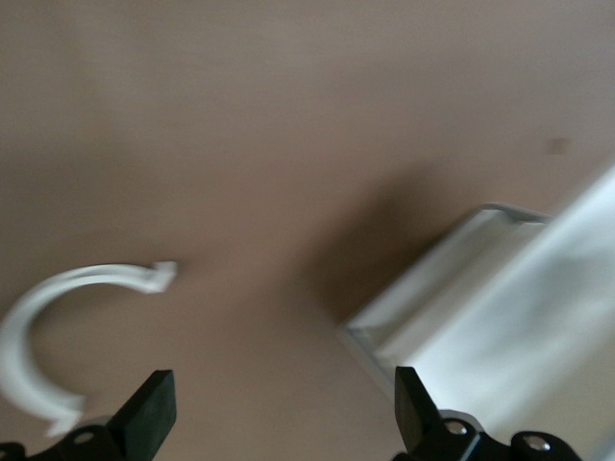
Query: Along the gripper's pointing direction, how far is the fingertip plane from the white curved clip @ (28, 309)? Tell me briefly.
Result: Close to 17.5 cm.
Query: Side of the white curved clip @ (28, 309) with respect to the end effector: left or right? Tell me briefly.
Result: Left, that's it.
